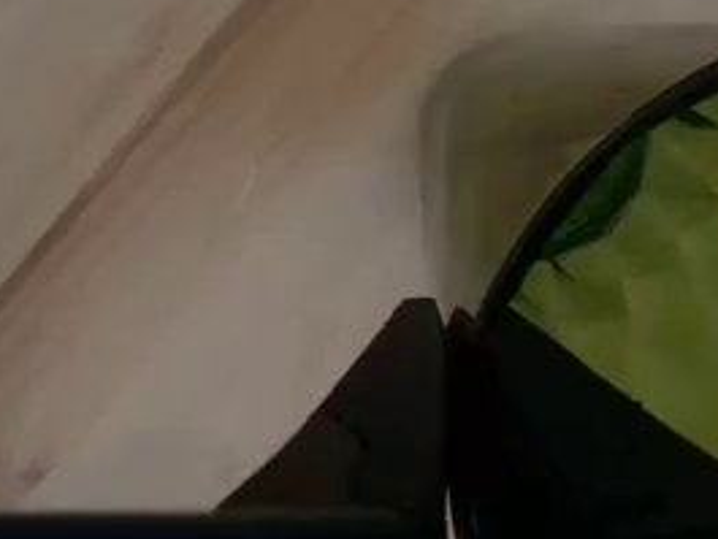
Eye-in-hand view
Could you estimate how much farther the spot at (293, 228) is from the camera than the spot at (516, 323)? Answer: 0.158m
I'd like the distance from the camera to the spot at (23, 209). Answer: 0.249m
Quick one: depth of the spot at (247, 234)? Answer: 0.252m
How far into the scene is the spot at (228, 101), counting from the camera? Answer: 0.239m
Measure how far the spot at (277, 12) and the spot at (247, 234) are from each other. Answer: 0.063m
